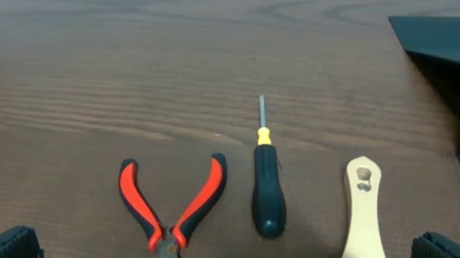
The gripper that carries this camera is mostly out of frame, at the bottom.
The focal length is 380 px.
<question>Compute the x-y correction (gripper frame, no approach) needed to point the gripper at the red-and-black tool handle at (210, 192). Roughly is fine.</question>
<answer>0.01 meters left / 0.10 meters down</answer>
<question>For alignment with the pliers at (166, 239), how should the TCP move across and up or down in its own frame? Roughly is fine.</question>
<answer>0.04 meters left / 0.11 meters down</answer>
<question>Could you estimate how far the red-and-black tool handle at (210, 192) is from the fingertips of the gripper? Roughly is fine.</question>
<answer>Around 0.19 meters</answer>
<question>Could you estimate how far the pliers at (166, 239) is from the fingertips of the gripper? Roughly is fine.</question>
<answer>Around 0.17 meters</answer>
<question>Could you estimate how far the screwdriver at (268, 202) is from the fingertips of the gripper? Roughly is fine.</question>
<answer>Around 0.17 meters</answer>
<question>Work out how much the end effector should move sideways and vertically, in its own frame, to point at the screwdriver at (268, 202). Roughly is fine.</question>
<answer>0.03 meters right / 0.10 meters down</answer>
